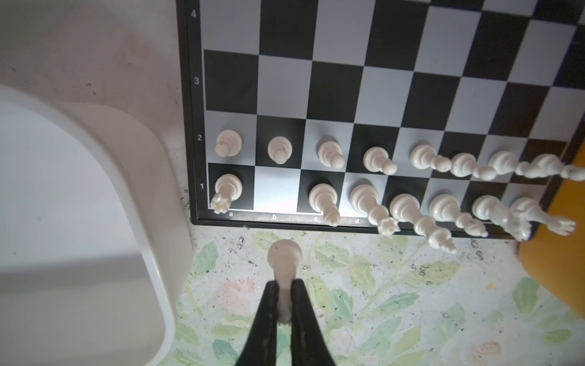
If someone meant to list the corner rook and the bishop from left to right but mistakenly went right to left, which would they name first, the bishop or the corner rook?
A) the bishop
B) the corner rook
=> A) the bishop
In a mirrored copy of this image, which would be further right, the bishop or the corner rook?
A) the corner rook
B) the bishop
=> A) the corner rook
